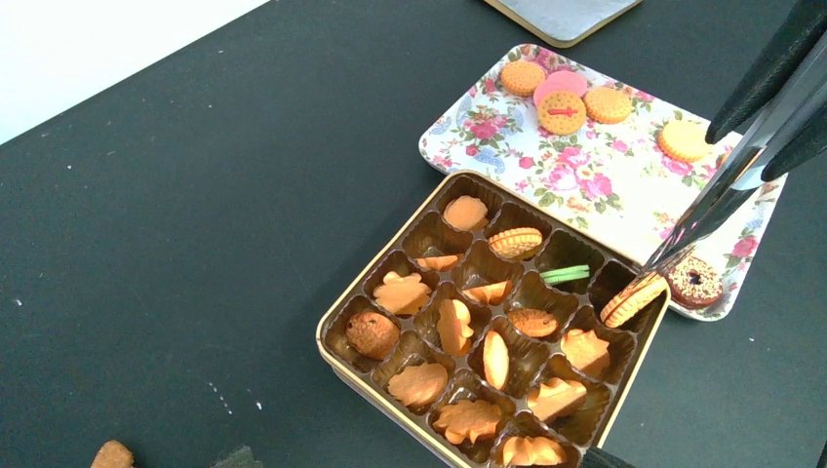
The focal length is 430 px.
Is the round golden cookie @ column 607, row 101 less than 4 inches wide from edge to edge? Yep.
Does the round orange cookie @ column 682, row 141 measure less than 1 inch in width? Nope.
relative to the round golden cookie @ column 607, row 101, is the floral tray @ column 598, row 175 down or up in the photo down
